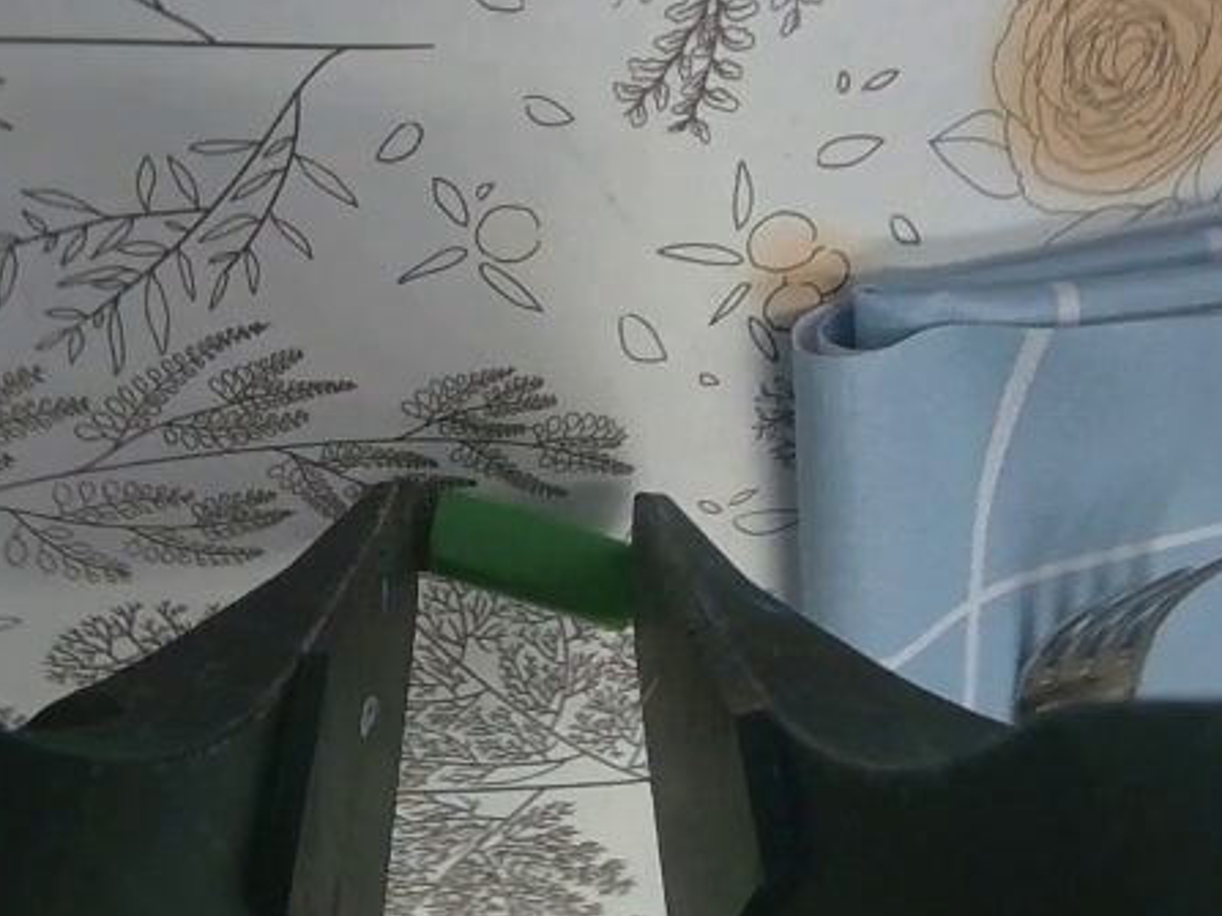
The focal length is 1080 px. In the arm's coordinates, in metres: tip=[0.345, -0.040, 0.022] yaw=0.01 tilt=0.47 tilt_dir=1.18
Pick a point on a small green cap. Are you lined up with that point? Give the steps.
Small green cap: at (515, 550)
Going straight down, the gripper lands at: (523, 511)
Offset right in the picture ≈ -0.001 m
Offset up in the picture ≈ -0.003 m
Picture right, in the arm's axes = (cos(yaw), sin(yaw)) = (cos(0.01), sin(0.01)) = (1.000, 0.010)
Picture up, in the arm's axes = (-sin(yaw), cos(yaw)) = (-0.010, 1.000)
Move = offset right × picture right + offset up × picture up = -0.001 × (1.000, 0.010) + (-0.003) × (-0.010, 1.000) = (-0.001, -0.003) m
Target = tip + move = (0.345, -0.040) + (-0.001, -0.003) = (0.344, -0.043) m
Distance to move = √((-0.001)² + (-0.003)²) = 0.003 m
Lined up (within 0.02 m)? 0.003 < 0.02, so yes
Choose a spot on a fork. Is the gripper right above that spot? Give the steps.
Fork: at (1092, 657)
Going straight down, the gripper lands at: (523, 511)
Offset right in the picture ≈ 0.099 m
Offset up in the picture ≈ -0.039 m
Picture right, in the arm's axes = (cos(yaw), sin(yaw)) = (cos(0.01), sin(0.01)) = (1.000, 0.010)
Picture up, in the arm's axes = (-sin(yaw), cos(yaw)) = (-0.010, 1.000)
Move = offset right × picture right + offset up × picture up = 0.099 × (1.000, 0.010) + (-0.039) × (-0.010, 1.000) = (0.099, -0.038) m
Target = tip + move = (0.345, -0.040) + (0.099, -0.038) = (0.444, -0.078) m
Distance to move = √(0.099² + (-0.038)²) = 0.106 m
Lined up (within 0.02 m)? 0.106 ≥ 0.02, so no
